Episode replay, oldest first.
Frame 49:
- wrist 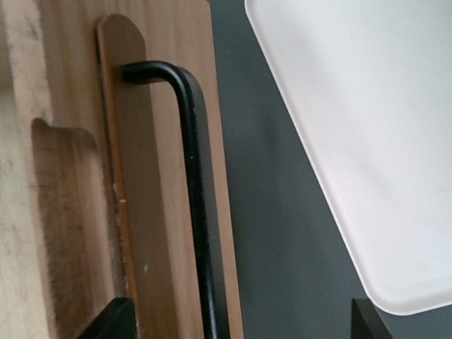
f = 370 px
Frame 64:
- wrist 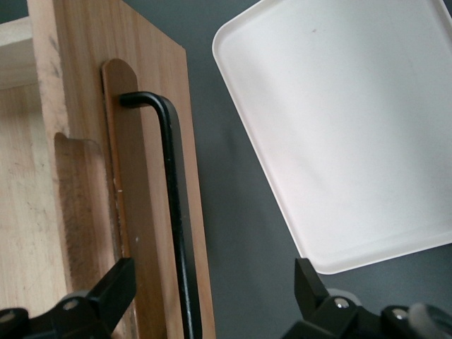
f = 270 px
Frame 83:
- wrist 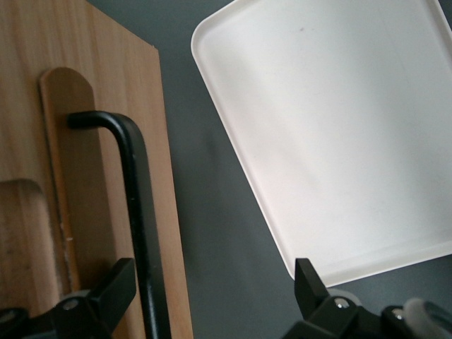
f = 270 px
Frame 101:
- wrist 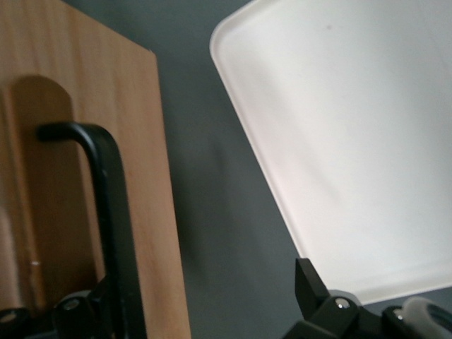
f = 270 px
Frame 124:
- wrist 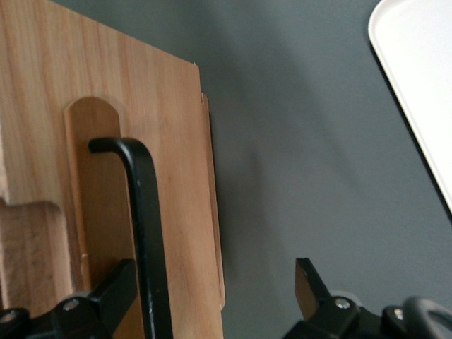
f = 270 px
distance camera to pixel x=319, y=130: 34.2 cm
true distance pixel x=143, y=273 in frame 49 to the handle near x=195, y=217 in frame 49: 3.4 cm
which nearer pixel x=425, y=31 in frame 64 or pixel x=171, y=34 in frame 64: pixel x=425, y=31 in frame 64
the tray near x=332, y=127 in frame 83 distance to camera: 33.8 cm
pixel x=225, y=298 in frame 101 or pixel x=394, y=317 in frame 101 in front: pixel x=394, y=317 in frame 101
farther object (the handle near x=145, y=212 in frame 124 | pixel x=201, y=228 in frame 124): pixel x=201, y=228 in frame 124
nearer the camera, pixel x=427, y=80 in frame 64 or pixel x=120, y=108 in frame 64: pixel x=120, y=108 in frame 64
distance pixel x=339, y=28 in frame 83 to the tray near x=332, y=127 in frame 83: 11.8 cm
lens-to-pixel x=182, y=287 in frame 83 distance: 22.7 cm
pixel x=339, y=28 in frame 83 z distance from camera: 32.4 cm
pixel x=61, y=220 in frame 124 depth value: 12.7 cm
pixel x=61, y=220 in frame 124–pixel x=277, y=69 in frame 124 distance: 31.5 cm
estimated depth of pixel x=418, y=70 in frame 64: 33.0 cm
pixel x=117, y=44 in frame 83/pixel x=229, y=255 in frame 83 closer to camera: pixel x=117, y=44 in frame 83
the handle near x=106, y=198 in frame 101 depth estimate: 10.7 cm
